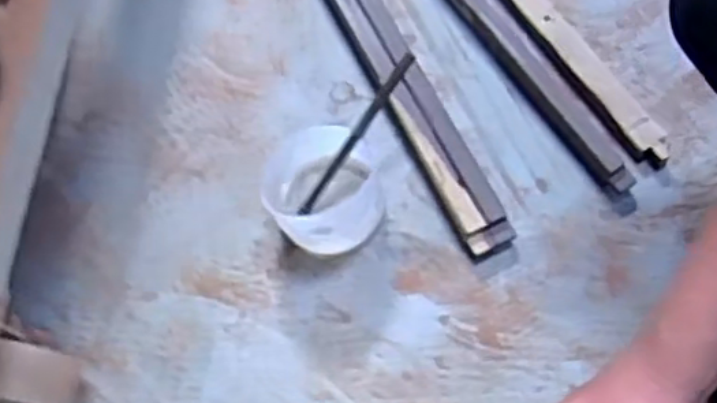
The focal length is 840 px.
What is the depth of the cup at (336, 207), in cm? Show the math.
Opposite edges: (288, 138), (358, 249)
Actual size: about 11.3 cm
Size in pixels = sqrt((358 - 288)^2 + (249 - 138)^2) = 131 px
Depth = focal length * actual size / size in pixels = 840 * 11.3 / 131 = 72.5 cm
